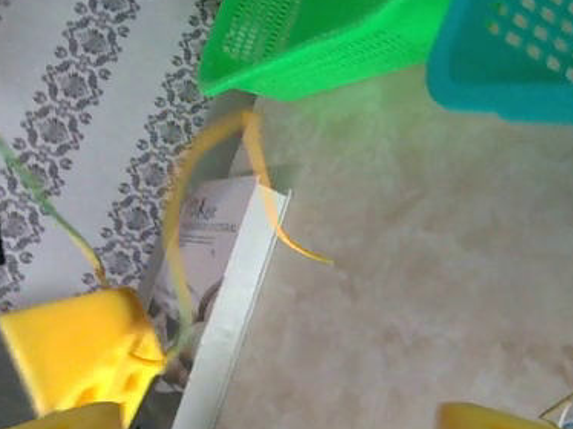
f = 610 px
point [97, 379] further from lens than point [218, 75]
no
Estimate depth: point [16, 75]. Write numbers in words.
sixty-eight centimetres
How far is point [322, 327] from where the picture was taken? Write numbers in words.
forty-seven centimetres
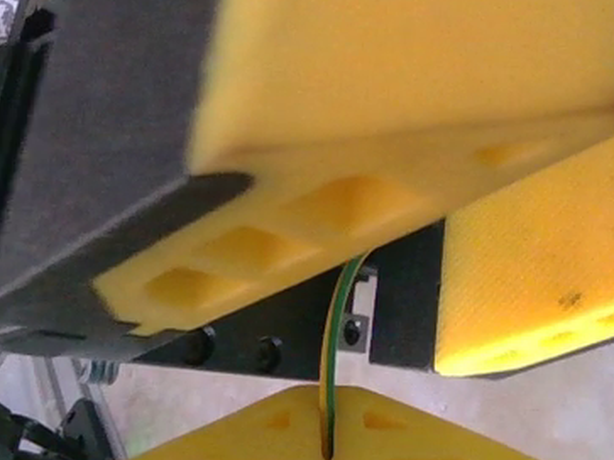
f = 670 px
point [422, 244] further from lens than point [7, 437]
no
Estimate depth: point [361, 421]. Write numbers in words.
eight centimetres
How far is point [318, 345] from where the picture was taken? Write numbers in words.
thirteen centimetres
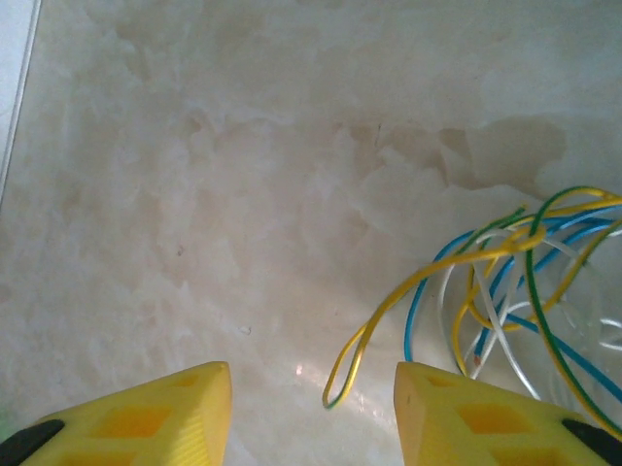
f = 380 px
point [481, 161] further from lens than point [106, 388]
no
Estimate depth: point [557, 349]. Write numbers in words.
twelve centimetres
How far is point [70, 155] from where the picture was taken? Write numbers in words.
twenty-six centimetres
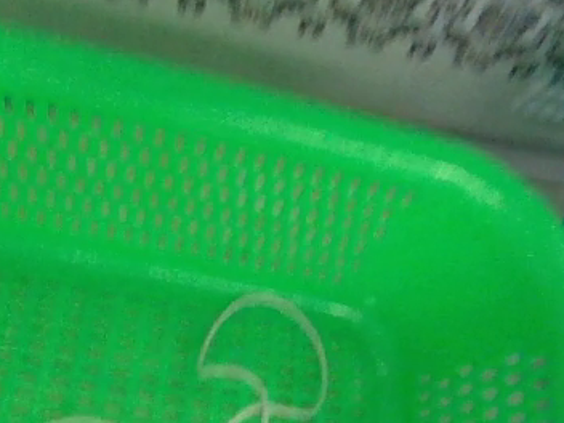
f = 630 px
Estimate depth: point [306, 197]. Write numbers in words.
twenty-four centimetres
How far is point [298, 186] from where the picture was taken? Write numbers in words.
twenty-four centimetres
